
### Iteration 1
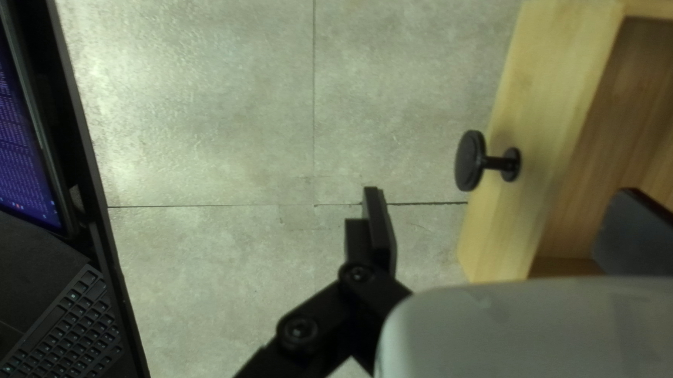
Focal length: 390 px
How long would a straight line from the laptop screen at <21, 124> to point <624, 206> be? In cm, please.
35.7 cm
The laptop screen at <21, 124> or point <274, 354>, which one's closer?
point <274, 354>
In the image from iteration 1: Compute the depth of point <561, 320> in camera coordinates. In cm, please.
7.3 cm

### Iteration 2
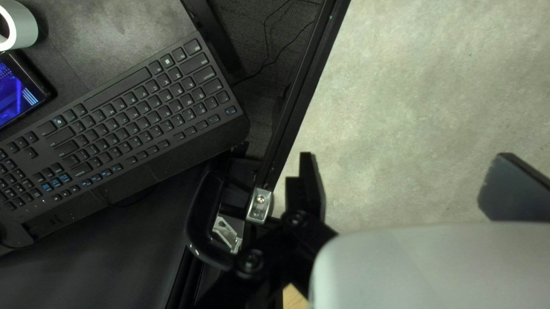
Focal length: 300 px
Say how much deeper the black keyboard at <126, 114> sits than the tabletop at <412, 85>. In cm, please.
17.4 cm
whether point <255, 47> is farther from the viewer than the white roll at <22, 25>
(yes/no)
yes
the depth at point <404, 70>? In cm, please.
26.9 cm
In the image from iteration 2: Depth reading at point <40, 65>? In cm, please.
43.6 cm

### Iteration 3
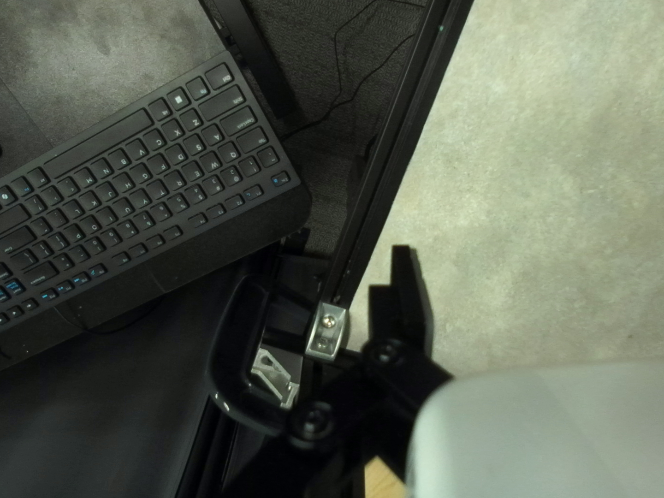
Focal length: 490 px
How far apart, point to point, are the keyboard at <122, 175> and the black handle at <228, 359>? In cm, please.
21.3 cm
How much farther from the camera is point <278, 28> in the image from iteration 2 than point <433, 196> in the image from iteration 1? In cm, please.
74.2 cm
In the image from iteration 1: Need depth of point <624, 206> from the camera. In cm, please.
14.4 cm
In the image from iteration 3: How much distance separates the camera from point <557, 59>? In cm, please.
25.3 cm
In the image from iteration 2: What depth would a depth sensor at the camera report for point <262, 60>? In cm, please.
112.9 cm
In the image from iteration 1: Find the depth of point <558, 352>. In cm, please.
6.7 cm
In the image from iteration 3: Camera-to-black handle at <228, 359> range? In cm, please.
34.8 cm
